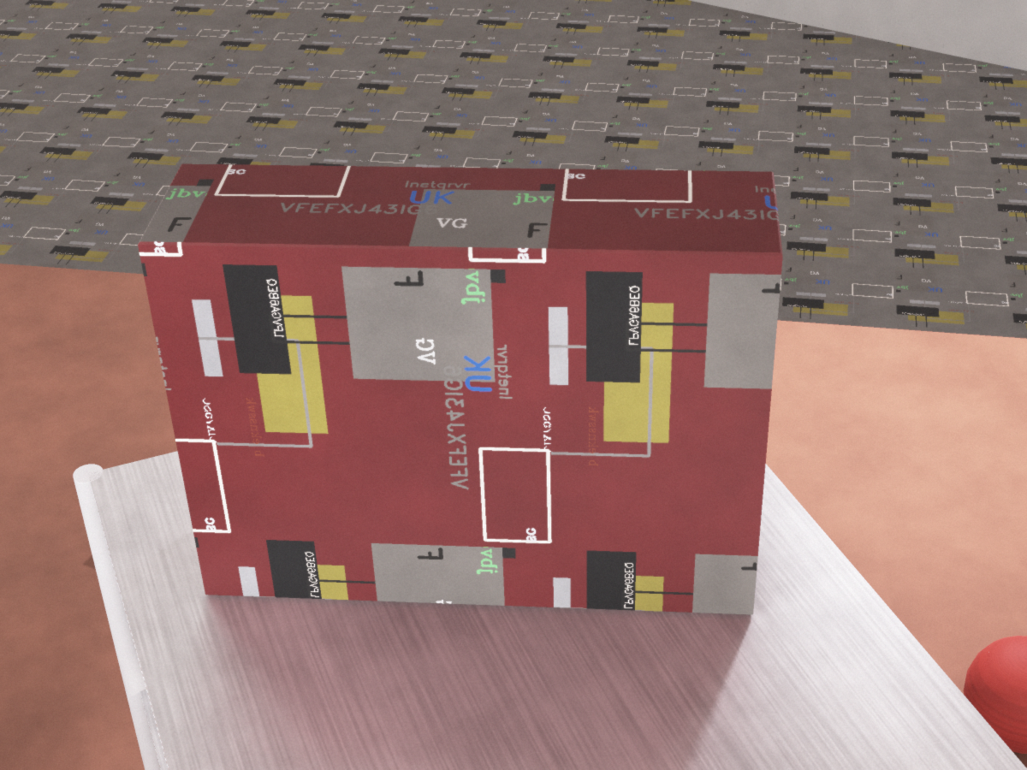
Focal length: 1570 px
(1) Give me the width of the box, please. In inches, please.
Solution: About 9.1 inches, judging by the image.
